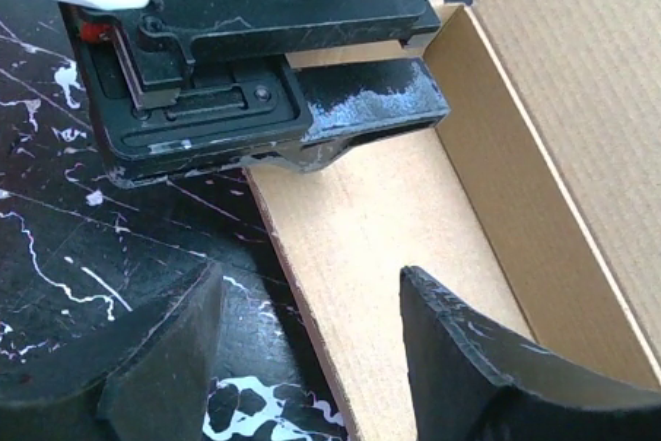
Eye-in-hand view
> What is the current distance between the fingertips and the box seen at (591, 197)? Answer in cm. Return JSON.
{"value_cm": 11.3}
